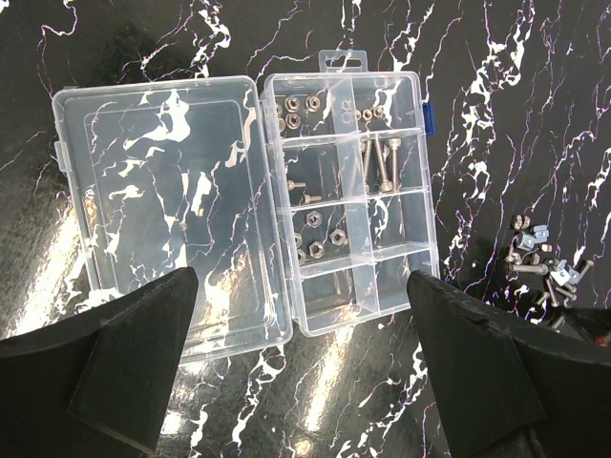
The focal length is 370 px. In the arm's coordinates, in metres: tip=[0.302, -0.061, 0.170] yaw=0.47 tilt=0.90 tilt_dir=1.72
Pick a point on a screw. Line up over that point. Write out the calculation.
Screw: at (385, 186)
Spot straight below the gripper: (228, 250)
Offset right in the image ≈ 0.136 m
Offset up in the image ≈ 0.056 m
Image right, in the arm's axes = (cos(yaw), sin(yaw)) = (cos(0.47), sin(0.47)) = (0.892, 0.453)
Image up, in the arm's axes = (-sin(yaw), cos(yaw)) = (-0.453, 0.892)
Move = offset right · image right + offset up · image up = 0.136 · (0.892, 0.453) + 0.056 · (-0.453, 0.892) = (0.096, 0.112) m
Target = tip + move = (0.302, -0.061) + (0.096, 0.112) = (0.398, 0.051) m
Distance to move = √(0.096² + 0.112²) = 0.148 m
Lined up before the move (within 0.02 m)? 0.148 ≥ 0.02, so no
